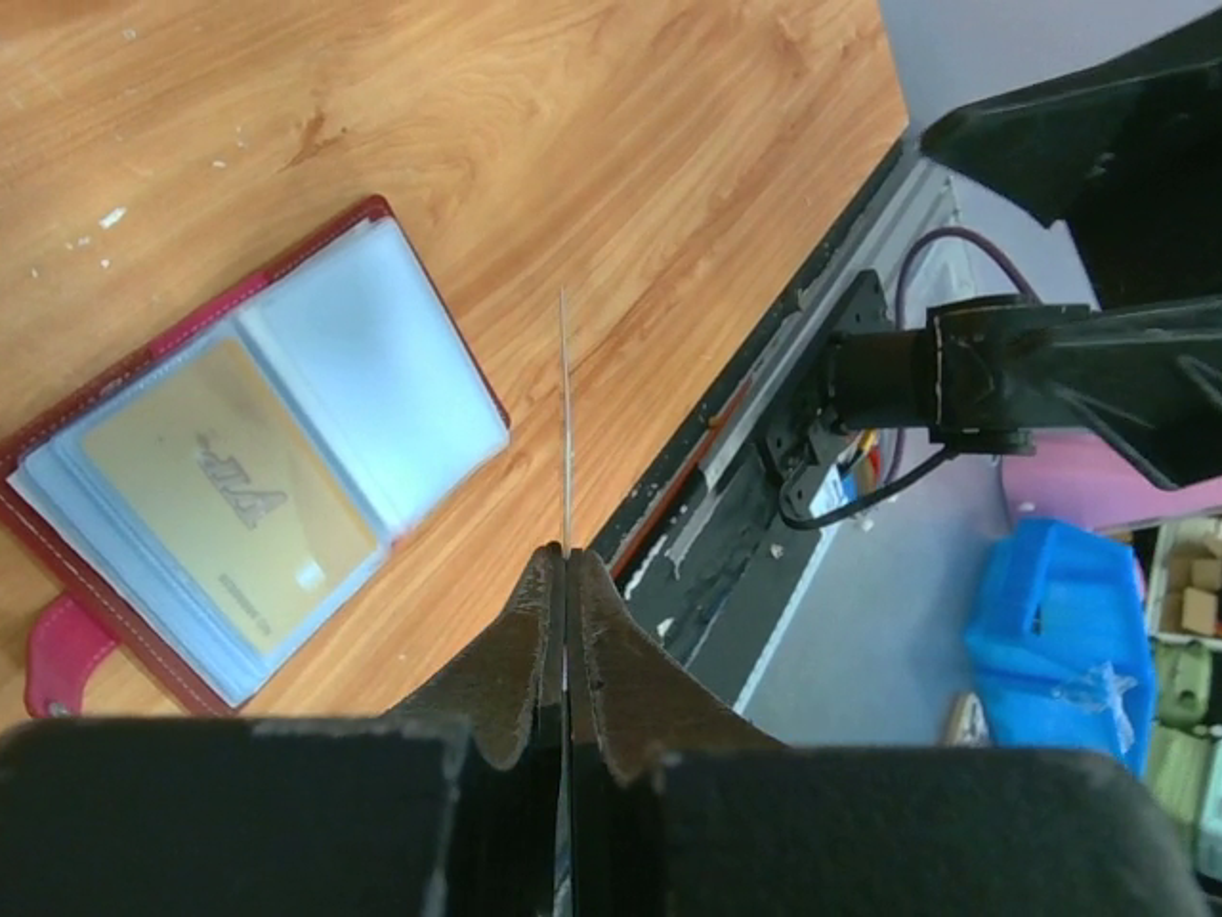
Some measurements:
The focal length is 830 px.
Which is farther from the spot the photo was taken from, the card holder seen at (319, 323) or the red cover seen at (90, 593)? The farther one is the card holder.
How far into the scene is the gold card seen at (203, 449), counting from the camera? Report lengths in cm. 24.3 centimetres or so.
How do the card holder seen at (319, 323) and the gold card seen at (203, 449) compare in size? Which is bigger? It's the card holder.
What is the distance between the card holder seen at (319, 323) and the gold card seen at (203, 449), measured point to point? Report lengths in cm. I get 5.5 centimetres.
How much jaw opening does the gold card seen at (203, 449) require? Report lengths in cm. 5.4 centimetres, roughly.
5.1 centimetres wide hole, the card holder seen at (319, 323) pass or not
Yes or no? no
